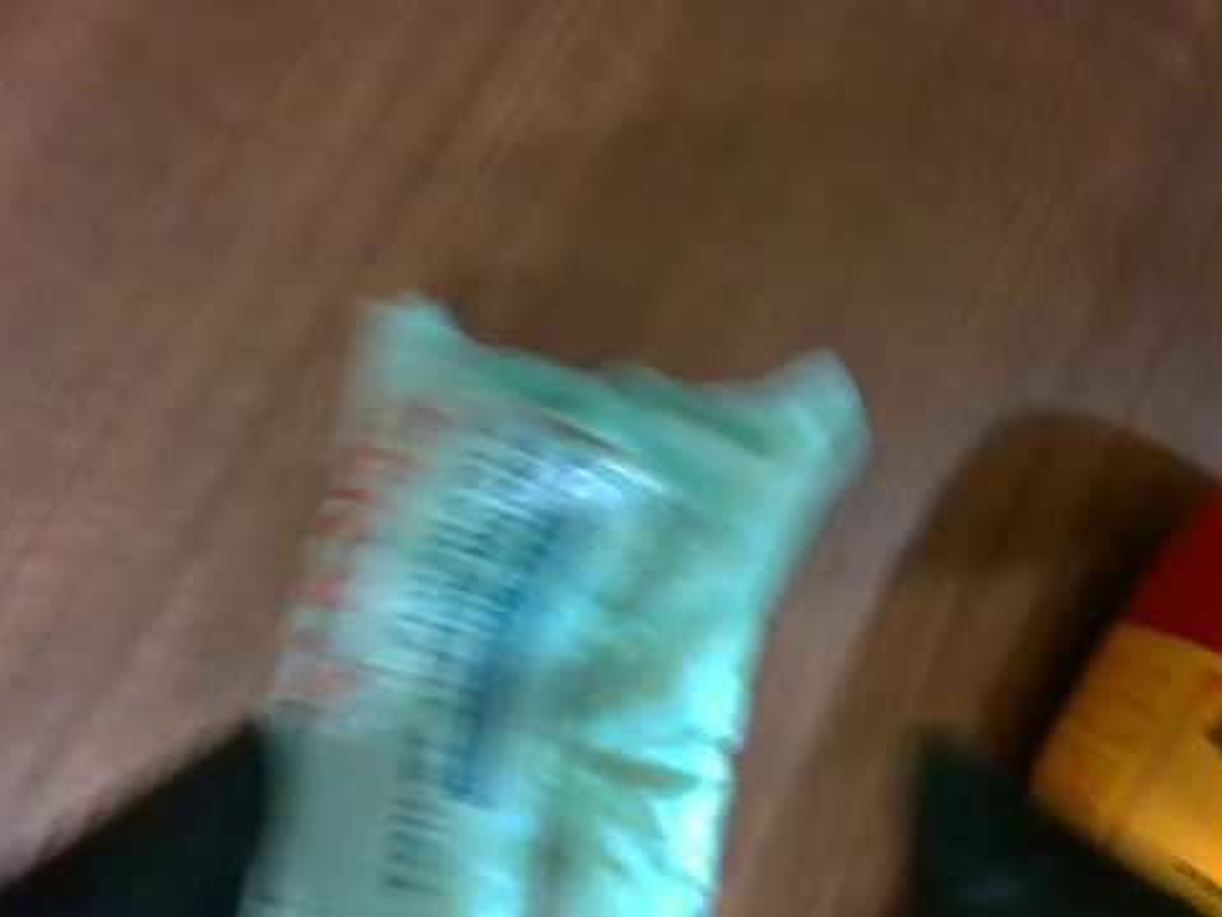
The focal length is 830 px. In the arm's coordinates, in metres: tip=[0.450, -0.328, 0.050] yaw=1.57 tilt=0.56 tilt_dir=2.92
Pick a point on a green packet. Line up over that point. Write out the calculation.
Green packet: pixel (568, 510)
Going straight down, the gripper lands at: (556, 692)
Offset right in the picture ≈ 0.002 m
Offset up in the picture ≈ 0.031 m
Picture right, in the arm's axes = (cos(yaw), sin(yaw)) = (cos(1.57), sin(1.57)) = (0.001, 1.000)
Picture up, in the arm's axes = (-sin(yaw), cos(yaw)) = (-1.000, 0.001)
Move = offset right * picture right + offset up * picture up = 0.002 * (0.001, 1.000) + 0.031 * (-1.000, 0.001) = (-0.031, 0.002) m
Goal = tip + move = (0.450, -0.328) + (-0.031, 0.002) = (0.419, -0.326) m
Distance to move = sqrt((-0.031)^2 + 0.002^2) = 0.031 m
Already lined up (within 0.02 m)? 0.031 >= 0.02, so no
